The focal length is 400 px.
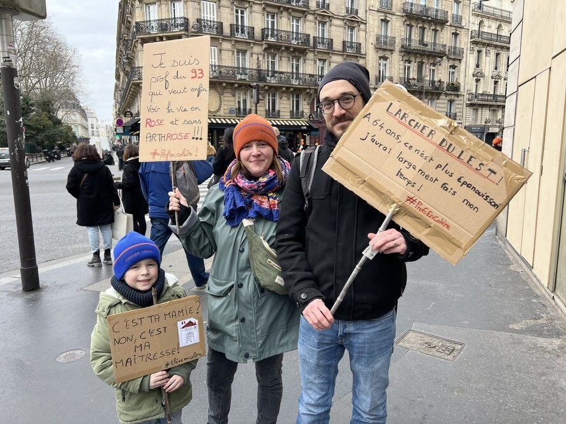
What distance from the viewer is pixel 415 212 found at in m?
1.61

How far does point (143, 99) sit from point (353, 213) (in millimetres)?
1493

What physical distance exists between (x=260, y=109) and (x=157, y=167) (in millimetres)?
30401

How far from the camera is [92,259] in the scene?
5988mm

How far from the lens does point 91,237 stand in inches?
235

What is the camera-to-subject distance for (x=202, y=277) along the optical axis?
4930 millimetres

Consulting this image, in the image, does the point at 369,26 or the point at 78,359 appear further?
the point at 369,26

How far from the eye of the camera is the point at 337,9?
36156 mm

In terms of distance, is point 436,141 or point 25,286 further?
point 25,286

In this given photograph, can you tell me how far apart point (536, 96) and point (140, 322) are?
543 cm

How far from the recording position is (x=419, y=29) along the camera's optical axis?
41281mm

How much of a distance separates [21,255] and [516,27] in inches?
319

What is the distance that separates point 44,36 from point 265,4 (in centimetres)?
2370

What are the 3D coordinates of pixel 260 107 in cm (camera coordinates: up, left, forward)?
(876, 187, 3381)

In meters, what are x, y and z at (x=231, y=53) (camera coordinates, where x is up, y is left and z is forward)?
(12.71, 4.14, 32.31)

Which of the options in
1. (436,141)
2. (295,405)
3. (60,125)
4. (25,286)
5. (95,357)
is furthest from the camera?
(60,125)

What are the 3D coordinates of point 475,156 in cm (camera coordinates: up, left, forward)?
(21, -73, 153)

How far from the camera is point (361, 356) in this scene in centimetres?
183

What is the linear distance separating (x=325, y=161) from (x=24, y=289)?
4.74 metres

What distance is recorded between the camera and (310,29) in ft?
116

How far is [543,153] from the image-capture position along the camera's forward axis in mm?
4699

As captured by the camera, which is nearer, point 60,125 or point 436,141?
point 436,141

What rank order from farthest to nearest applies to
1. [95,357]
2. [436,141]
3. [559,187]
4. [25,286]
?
1. [25,286]
2. [559,187]
3. [95,357]
4. [436,141]
